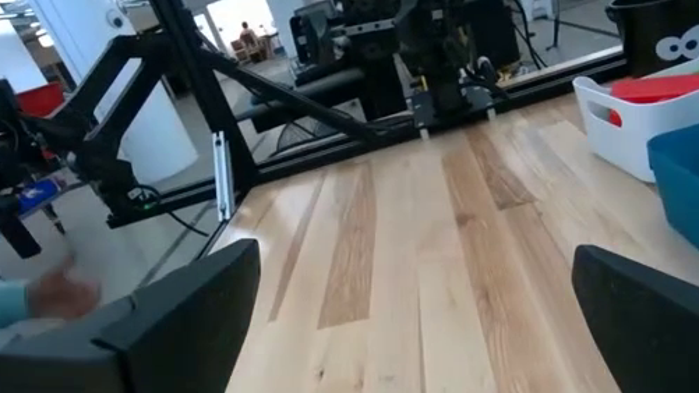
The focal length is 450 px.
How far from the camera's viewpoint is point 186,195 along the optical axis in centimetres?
81.8

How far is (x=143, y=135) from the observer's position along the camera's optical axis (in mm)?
4222

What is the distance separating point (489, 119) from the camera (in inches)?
27.14

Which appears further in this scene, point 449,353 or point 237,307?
point 449,353

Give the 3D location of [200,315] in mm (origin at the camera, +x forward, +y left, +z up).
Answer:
(80, 25, -20)

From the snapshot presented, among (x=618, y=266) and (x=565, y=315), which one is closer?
(x=618, y=266)

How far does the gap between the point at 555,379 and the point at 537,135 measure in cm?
38.3

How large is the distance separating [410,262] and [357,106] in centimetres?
74.3

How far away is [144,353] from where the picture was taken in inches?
2.56

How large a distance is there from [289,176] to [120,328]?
0.714 meters

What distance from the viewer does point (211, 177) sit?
0.830 meters

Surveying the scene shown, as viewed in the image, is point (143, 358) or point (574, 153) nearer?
point (143, 358)

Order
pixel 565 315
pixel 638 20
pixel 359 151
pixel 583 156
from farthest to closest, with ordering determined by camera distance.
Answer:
pixel 359 151 > pixel 638 20 > pixel 583 156 > pixel 565 315

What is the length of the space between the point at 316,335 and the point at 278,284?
4.15 inches

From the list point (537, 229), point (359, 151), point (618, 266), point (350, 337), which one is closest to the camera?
point (618, 266)

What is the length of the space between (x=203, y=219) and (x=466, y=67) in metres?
0.521

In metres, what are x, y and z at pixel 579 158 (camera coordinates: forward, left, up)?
(0.485, -0.254, 0.042)

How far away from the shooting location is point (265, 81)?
0.722 metres

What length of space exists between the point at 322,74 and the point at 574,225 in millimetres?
884

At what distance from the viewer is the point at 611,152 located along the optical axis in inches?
17.30

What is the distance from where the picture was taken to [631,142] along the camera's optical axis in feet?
1.298

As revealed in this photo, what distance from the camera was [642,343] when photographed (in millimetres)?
81

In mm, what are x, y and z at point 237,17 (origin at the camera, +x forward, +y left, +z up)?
(4304, 1050, 1695)
